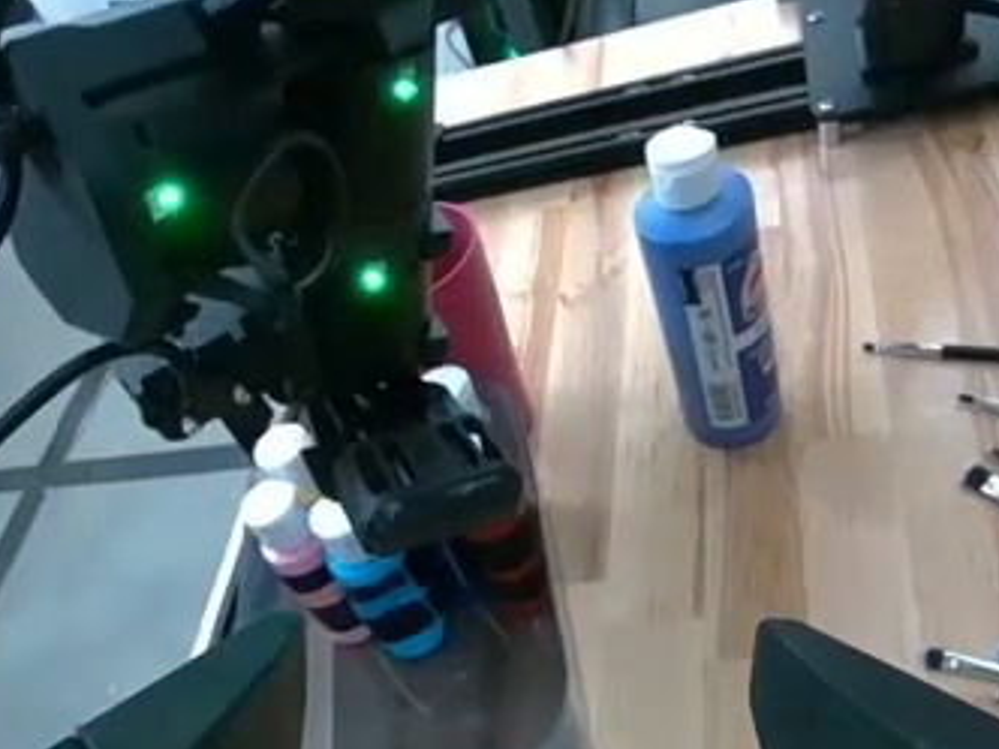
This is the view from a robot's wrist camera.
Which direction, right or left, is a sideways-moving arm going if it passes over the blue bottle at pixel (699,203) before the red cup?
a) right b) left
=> b)
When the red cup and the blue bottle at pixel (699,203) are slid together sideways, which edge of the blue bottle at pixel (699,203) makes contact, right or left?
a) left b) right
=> a)
